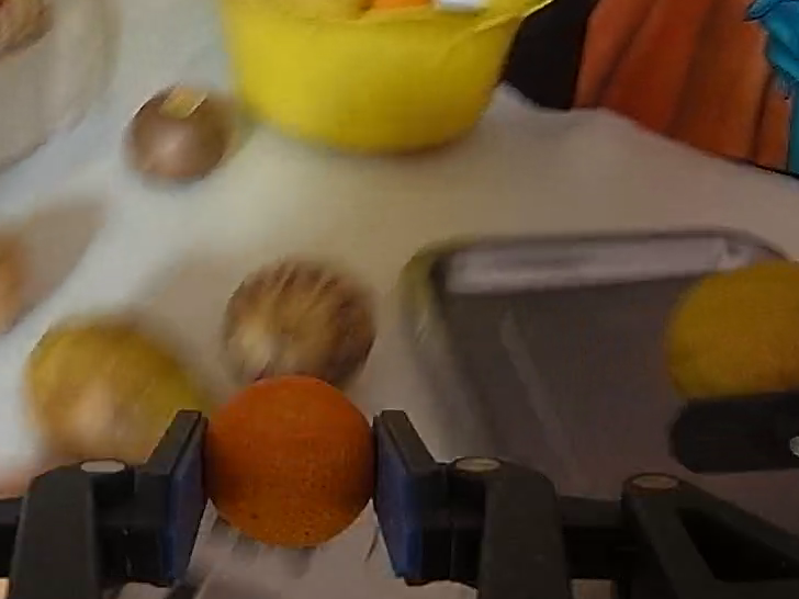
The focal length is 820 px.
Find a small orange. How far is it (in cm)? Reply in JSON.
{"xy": [290, 445], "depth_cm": 13.8}
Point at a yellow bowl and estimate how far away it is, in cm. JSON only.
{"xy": [393, 79], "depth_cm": 43.6}
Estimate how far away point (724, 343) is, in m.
0.191
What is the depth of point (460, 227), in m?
0.415
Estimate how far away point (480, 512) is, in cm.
10.4
